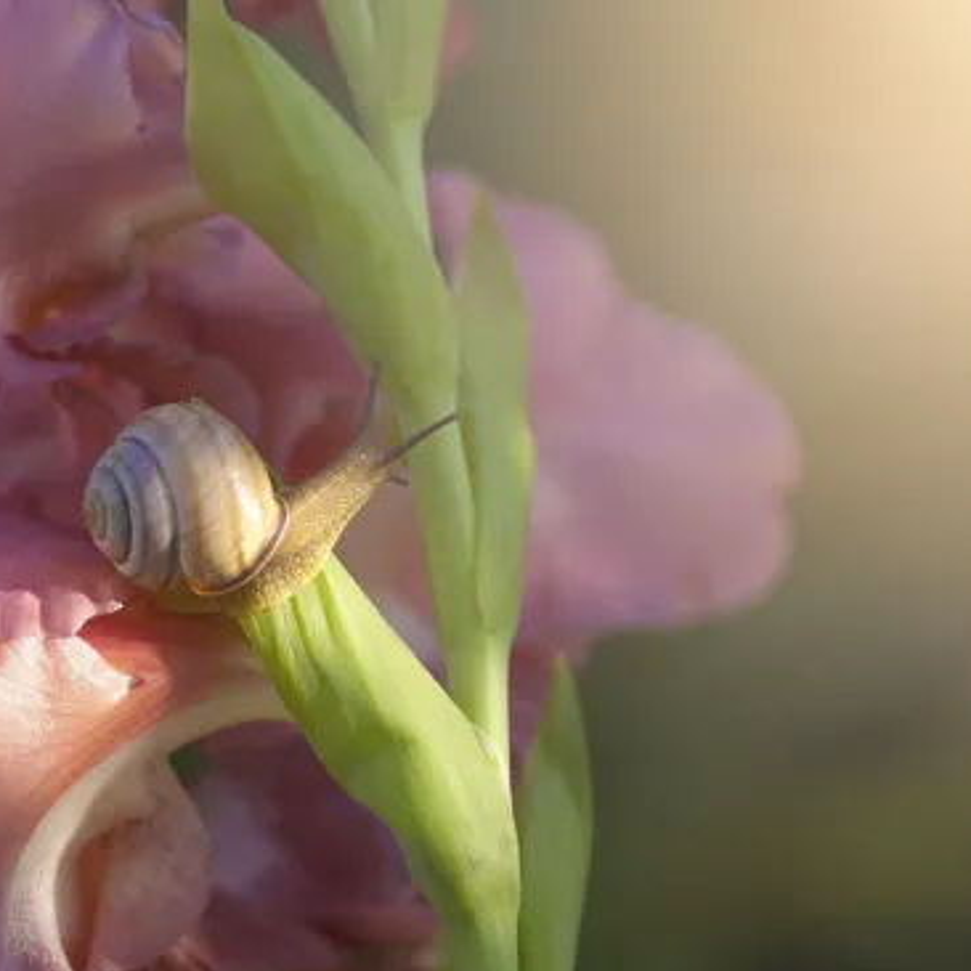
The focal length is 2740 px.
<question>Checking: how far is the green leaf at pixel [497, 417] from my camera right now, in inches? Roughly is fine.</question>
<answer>11 in.</answer>
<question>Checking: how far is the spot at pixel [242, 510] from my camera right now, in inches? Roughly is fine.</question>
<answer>9 in.</answer>
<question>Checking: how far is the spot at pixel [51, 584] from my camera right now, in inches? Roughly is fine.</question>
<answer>10 in.</answer>
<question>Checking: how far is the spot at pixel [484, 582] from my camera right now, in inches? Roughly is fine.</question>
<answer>11 in.</answer>
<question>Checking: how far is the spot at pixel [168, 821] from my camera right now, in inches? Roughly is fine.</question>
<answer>10 in.</answer>
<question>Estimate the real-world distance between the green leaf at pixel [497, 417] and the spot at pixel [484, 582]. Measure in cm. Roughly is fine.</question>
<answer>2 cm.</answer>
